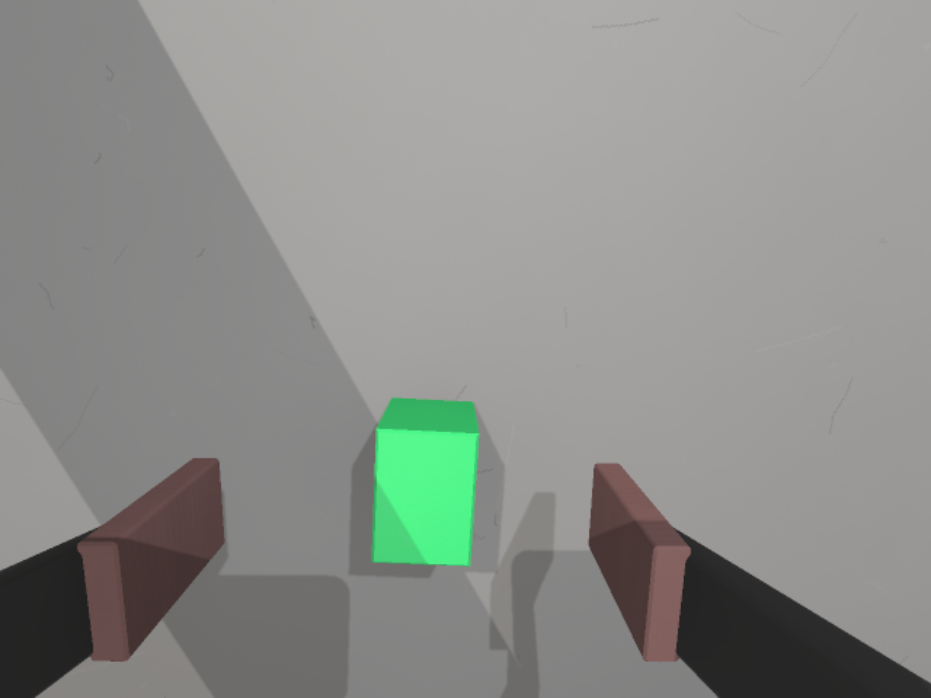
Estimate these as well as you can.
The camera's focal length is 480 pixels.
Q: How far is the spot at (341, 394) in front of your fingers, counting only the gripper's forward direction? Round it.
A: 1 inch.
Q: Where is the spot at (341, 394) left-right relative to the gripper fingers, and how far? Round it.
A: Left by 1 inch.
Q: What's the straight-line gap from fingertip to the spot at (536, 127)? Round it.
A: 4 inches.
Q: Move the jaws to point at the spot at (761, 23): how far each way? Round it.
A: Right by 4 inches and up by 5 inches.
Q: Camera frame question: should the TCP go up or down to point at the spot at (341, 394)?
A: Up.
